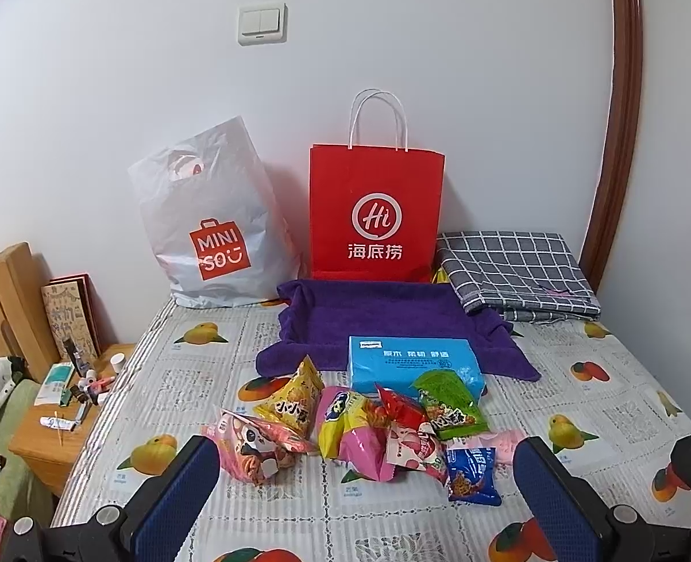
Question: Estimate how far from the lens the point at (158,139) is. A rough figure will do. Reply in plain English.
Answer: 60 centimetres from the camera.

Question: Between the point at (596,411) and the point at (606,523), which is at greater depth? Reply in plain English.
Answer: Probably the point at (596,411).

Question: I want to know how far the point at (267,330) is from the camera. A rough figure will do. Reply in plain English.
Answer: Approximately 54 centimetres.

Question: The point at (357,387) is how far from the camera? A rough figure will do. Reply in plain English.
Answer: Somewhere near 36 centimetres.

Question: Range to the point at (473,485)? A rough figure will do. Reply in plain English.
Answer: It's roughly 28 centimetres from the lens.

